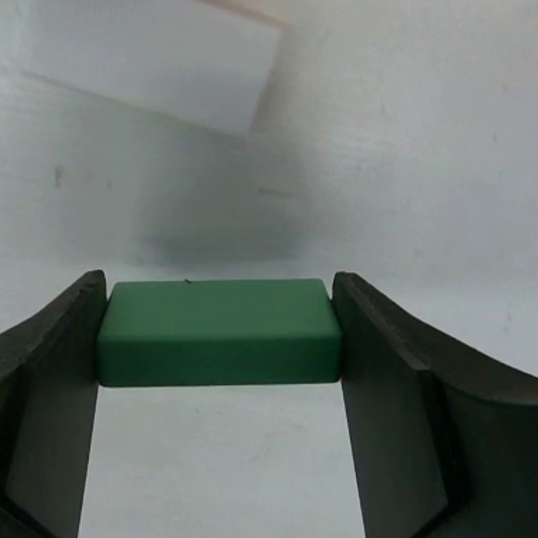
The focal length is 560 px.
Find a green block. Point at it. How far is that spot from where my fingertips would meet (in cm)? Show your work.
Where the fingertips would meet: at (224, 274), depth ≈ 14.9 cm
Green block: at (219, 333), depth ≈ 12.2 cm
Forward = object depth − fingertip depth = 12.2 − 14.9 = -2.7 cm
Right of the fingertips ≈ -0.1 cm
Down from the fingertips ≈ 1.0 cm
Distance = √(forward² + right² + down²) = √((-2.7)² + (-0.1)² + 1.0²) = 2.9 cm
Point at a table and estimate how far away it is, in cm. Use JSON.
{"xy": [501, 143], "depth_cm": 15.8}
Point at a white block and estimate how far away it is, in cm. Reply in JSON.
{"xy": [151, 44], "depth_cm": 14.2}
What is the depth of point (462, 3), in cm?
14.0
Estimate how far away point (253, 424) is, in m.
0.205
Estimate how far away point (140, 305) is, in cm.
13.4
